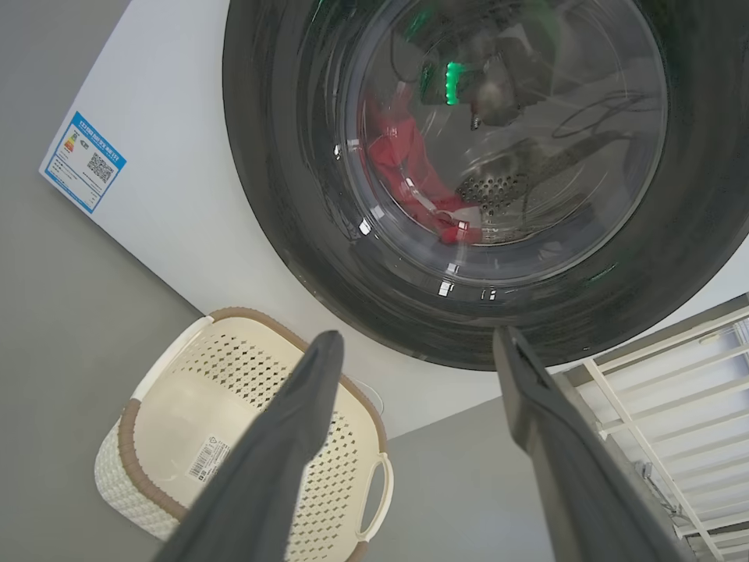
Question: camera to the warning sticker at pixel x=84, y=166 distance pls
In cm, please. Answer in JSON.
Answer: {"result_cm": 38.6}

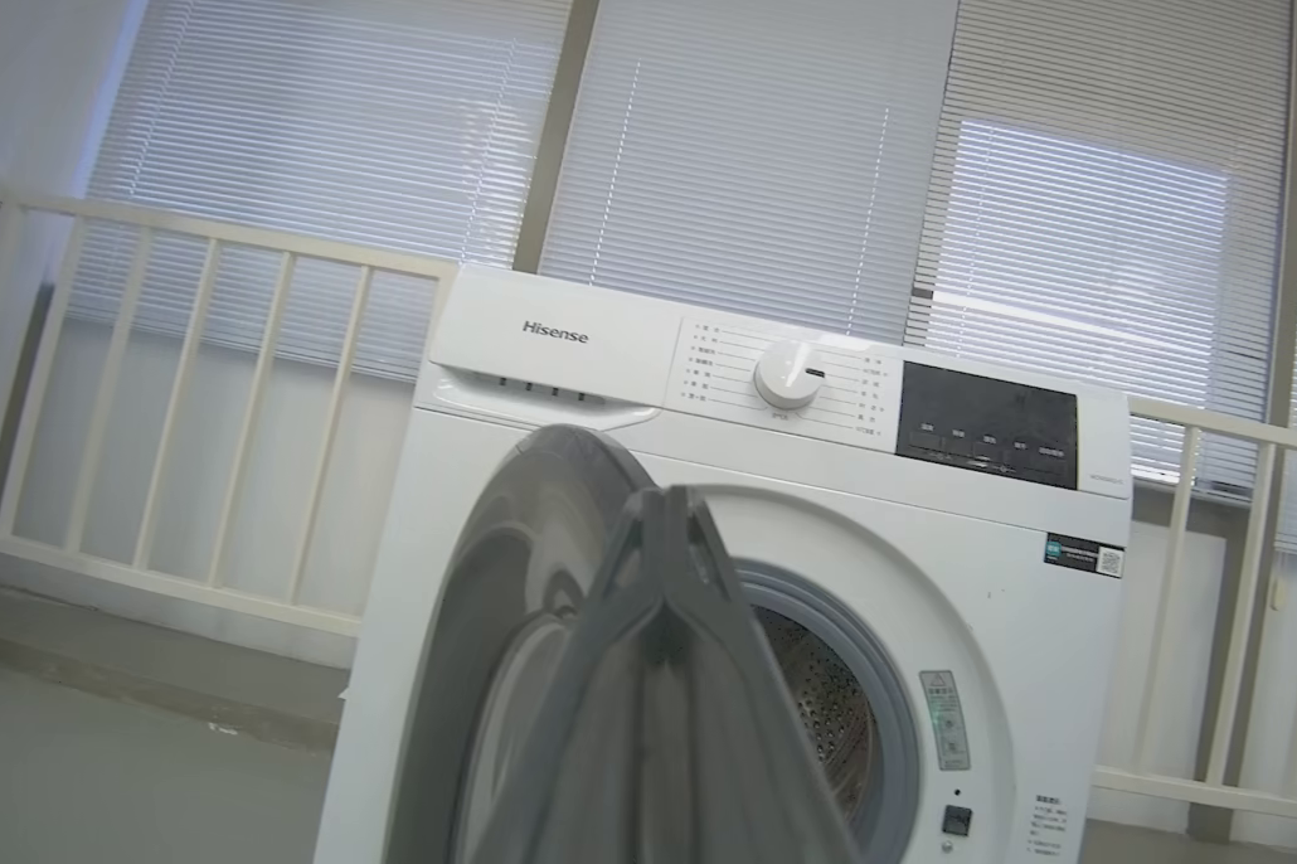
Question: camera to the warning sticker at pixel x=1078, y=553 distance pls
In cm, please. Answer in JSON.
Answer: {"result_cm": 45.6}

